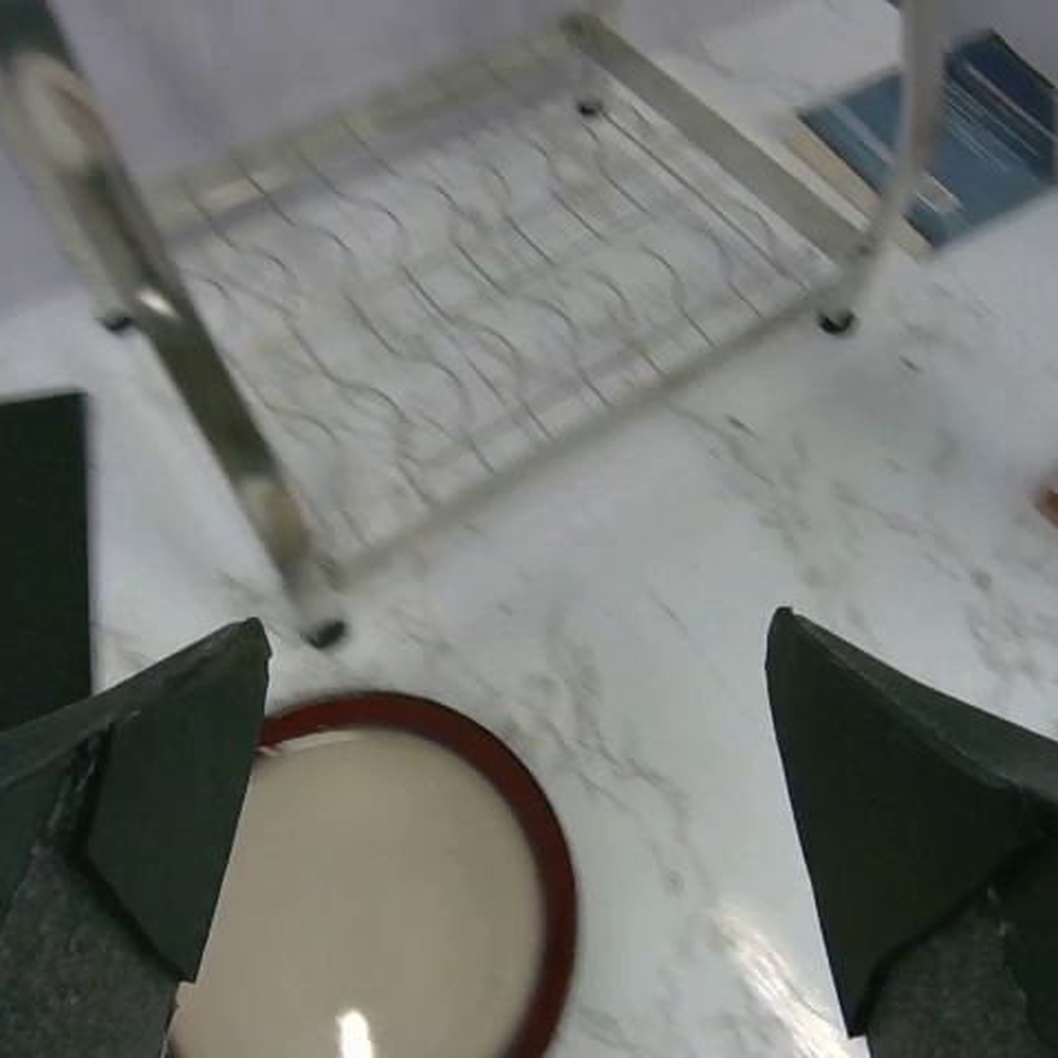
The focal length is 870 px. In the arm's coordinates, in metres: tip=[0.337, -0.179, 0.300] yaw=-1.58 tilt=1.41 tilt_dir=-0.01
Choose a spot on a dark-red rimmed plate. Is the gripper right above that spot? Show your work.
Dark-red rimmed plate: at (395, 920)
Where the gripper would land: (515, 884)
Offset right in the image ≈ -0.054 m
Offset up in the image ≈ -0.014 m
Image right, in the arm's axes = (cos(yaw), sin(yaw)) = (cos(-1.58), sin(-1.58)) = (-0.009, -1.000)
Image up, in the arm's axes = (-sin(yaw), cos(yaw)) = (1.000, -0.009)
Move = offset right · image right + offset up · image up = -0.054 · (-0.009, -1.000) + (-0.014) · (1.000, -0.009) = (-0.014, 0.054) m
Goal = tip + move = (0.337, -0.179) + (-0.014, 0.054) = (0.323, -0.125) m
Distance to move = √((-0.014)² + 0.054²) = 0.056 m
Lined up (within 0.02 m)? 0.056 ≥ 0.02, so no
